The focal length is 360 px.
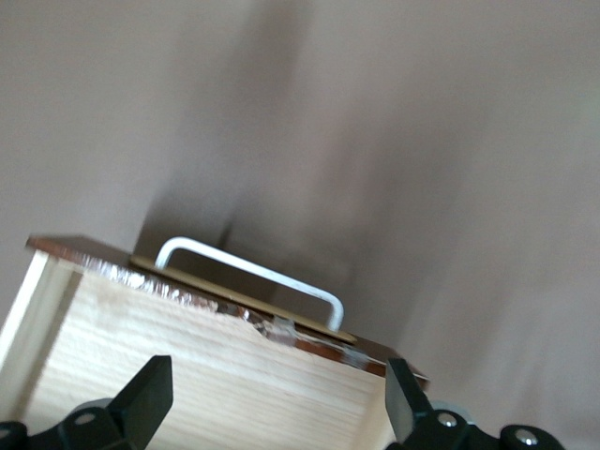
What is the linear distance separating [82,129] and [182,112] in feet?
0.385

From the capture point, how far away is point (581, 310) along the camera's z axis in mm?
520

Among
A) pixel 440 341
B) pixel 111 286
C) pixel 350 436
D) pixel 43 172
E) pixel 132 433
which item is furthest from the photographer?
pixel 440 341

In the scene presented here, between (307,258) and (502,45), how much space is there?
38.4 centimetres

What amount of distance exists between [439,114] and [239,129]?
0.260 metres

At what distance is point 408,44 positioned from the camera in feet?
1.522

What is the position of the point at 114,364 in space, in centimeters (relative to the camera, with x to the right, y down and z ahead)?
(-17.3, 12.5, 33.2)

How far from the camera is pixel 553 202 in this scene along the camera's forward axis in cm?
50.4

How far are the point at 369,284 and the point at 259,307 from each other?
8.25 inches

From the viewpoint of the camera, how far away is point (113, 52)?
0.424 metres

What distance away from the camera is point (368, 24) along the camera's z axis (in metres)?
0.456

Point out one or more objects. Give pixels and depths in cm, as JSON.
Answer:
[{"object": "handle", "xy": [252, 270], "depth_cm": 31.5}]

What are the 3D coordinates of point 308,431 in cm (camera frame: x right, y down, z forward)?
(0.6, 20.3, 36.1)

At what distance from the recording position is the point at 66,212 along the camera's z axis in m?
0.429

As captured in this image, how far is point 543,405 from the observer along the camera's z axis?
52.2cm

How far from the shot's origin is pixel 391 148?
471mm

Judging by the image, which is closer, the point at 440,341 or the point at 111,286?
the point at 111,286

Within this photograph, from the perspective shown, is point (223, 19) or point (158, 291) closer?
point (158, 291)
